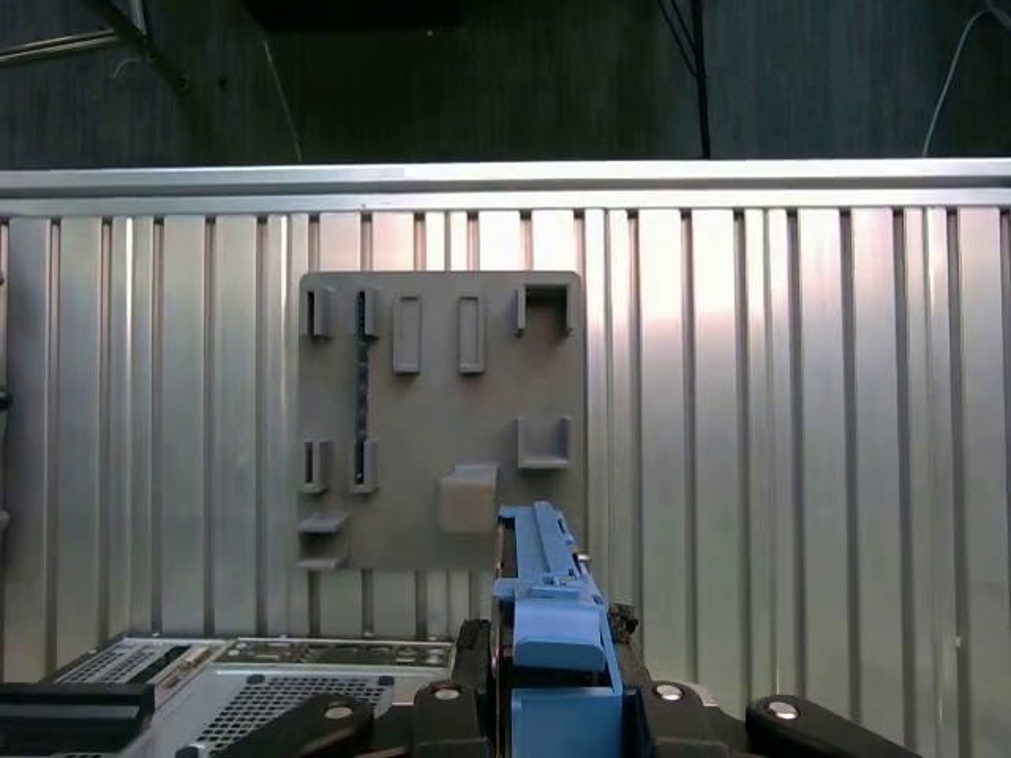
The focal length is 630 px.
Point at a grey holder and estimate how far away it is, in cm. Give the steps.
Pixel: (447, 375)
Endpoints: (442, 273), (442, 567)
Size in the image = 567 − 273 = 294 px
Actual size ≈ 21.3 cm
Depth = focal length × actual size / size in the image = 630 × 21.3 / 294 = 45.6 cm
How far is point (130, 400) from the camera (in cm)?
46.4
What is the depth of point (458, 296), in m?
0.447
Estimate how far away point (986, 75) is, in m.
1.293
